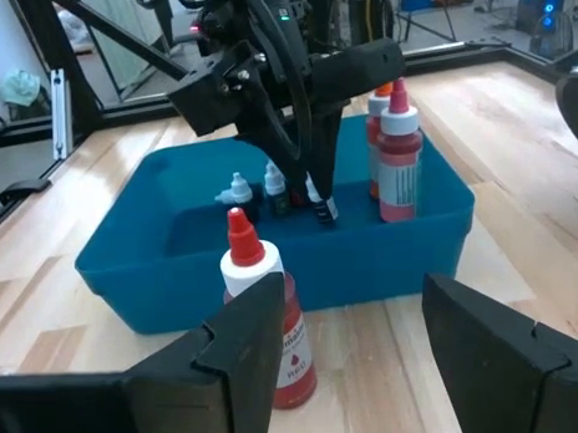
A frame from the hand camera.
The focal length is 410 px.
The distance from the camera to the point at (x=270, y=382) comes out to 0.089 metres.
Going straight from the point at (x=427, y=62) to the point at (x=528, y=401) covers 0.734 metres.
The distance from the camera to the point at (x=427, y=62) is 0.697 metres.
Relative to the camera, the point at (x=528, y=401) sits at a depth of 0.060 metres.
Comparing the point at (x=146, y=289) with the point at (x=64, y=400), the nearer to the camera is the point at (x=64, y=400).
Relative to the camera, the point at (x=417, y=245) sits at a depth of 0.245 metres.
